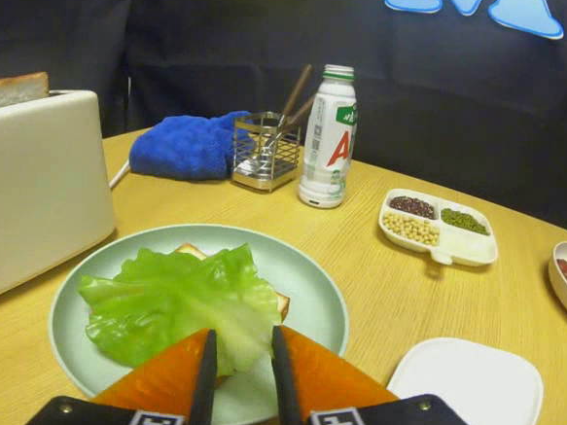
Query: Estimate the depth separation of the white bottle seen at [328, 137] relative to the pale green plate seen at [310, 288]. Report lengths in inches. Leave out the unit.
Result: 5
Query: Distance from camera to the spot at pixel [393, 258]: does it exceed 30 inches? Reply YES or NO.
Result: NO.
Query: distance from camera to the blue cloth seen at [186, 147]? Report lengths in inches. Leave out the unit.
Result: 18
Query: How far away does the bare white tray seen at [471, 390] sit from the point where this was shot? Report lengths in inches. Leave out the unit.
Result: 6
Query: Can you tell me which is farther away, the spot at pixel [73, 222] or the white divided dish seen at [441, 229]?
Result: white divided dish seen at [441, 229]
